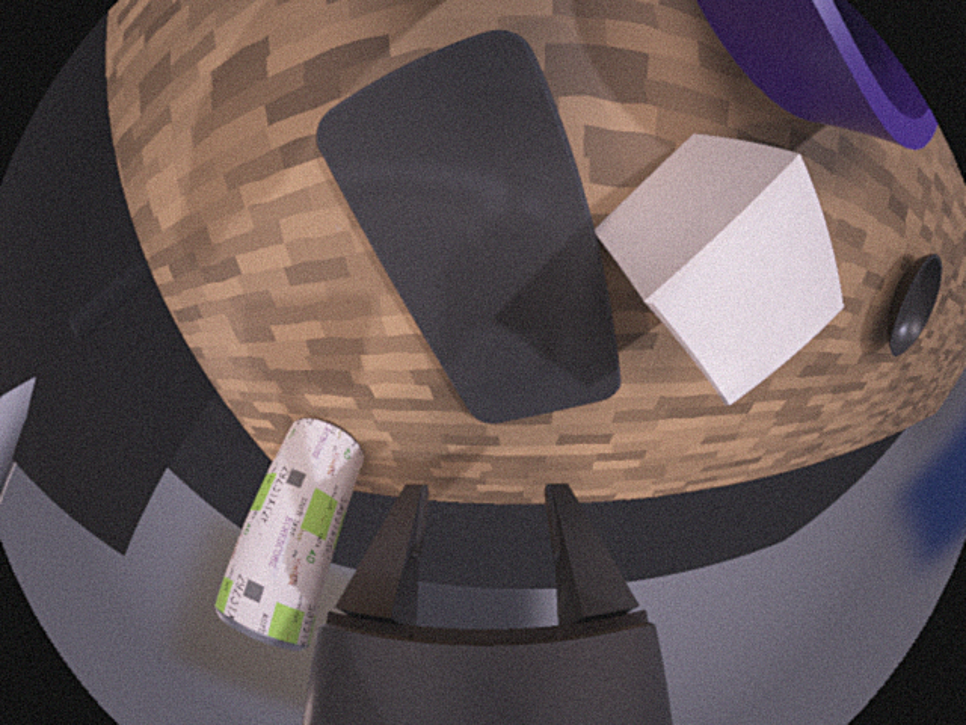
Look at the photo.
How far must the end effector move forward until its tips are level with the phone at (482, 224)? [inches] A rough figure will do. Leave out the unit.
1
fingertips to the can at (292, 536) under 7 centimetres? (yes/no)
no
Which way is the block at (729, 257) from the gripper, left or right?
right
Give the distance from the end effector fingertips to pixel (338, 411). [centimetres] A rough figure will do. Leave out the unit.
10
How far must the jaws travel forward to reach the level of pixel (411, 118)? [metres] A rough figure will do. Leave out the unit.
0.03
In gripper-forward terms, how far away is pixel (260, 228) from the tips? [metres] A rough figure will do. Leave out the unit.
0.04
